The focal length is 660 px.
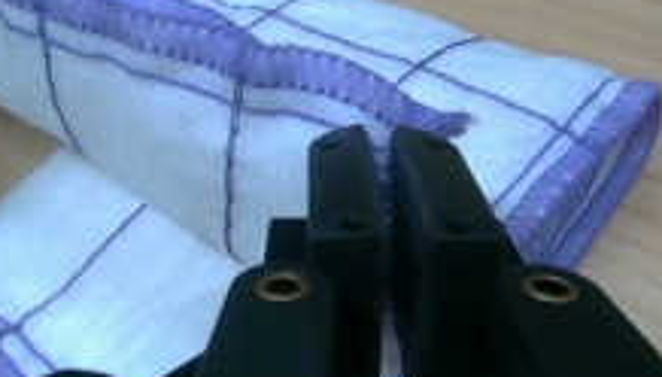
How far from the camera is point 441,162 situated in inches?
3.63

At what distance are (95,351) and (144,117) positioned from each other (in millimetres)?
54

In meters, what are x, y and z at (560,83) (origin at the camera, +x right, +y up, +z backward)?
(0.054, 0.025, -0.155)

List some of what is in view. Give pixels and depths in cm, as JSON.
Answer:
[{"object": "towel", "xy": [171, 110], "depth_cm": 14.3}]

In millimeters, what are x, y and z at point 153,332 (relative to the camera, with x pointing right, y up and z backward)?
(-40, -33, -151)

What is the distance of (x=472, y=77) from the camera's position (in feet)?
0.526

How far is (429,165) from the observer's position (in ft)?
0.299

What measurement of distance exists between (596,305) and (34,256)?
14.3 centimetres

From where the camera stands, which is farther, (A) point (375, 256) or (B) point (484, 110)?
(B) point (484, 110)

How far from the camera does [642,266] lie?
156 millimetres

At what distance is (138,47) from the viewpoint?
14.0 cm

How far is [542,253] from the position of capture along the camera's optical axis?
0.136 meters

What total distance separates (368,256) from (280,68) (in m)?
0.052

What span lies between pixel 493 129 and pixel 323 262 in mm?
84

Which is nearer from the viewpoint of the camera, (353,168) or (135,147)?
(353,168)

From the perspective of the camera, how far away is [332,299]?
0.225 ft

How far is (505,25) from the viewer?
21.6cm

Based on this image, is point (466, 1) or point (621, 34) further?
point (466, 1)
